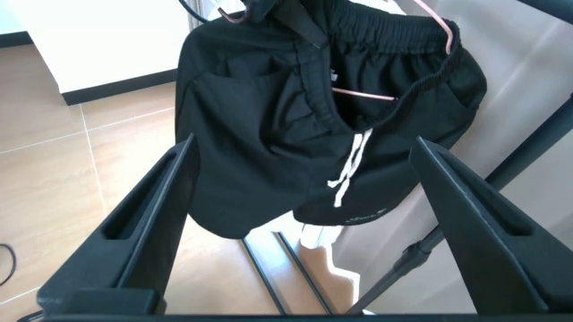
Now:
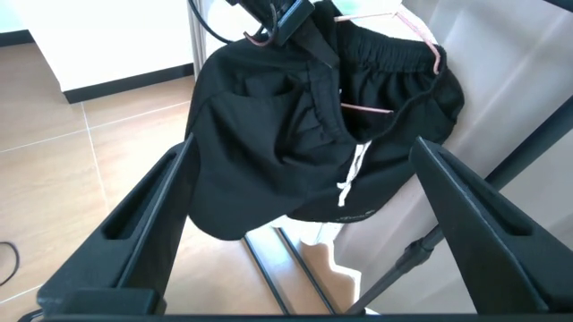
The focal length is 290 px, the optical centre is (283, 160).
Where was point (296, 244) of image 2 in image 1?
[295, 247]
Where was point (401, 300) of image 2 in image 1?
[400, 303]
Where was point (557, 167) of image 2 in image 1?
[554, 170]
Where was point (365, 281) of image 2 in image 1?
[364, 283]
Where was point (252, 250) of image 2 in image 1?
[250, 253]
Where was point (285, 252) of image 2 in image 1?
[283, 255]
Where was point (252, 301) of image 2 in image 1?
[249, 304]
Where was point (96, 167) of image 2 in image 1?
[94, 169]
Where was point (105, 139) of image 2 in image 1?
[103, 141]
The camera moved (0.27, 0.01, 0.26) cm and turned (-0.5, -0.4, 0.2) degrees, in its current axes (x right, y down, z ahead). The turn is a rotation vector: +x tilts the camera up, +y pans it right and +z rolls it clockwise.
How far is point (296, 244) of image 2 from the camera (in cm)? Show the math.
Match in image 1: (295, 247)
Lens distortion: small
Without the rotation = (295, 247) rotated by (0.5, 0.4, -0.2) degrees = (297, 244)
Parallax in x = 297 - 296 = 1 px, too small to triangulate
Estimated depth ≈ 132.8 cm
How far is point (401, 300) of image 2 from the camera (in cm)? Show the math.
Match in image 1: (400, 303)
Lens distortion: small
Without the rotation = (400, 303) rotated by (0.5, 0.4, -0.2) degrees = (402, 300)
Parallax in x = 402 - 401 = 1 px, too small to triangulate
Estimated depth ≈ 97.4 cm
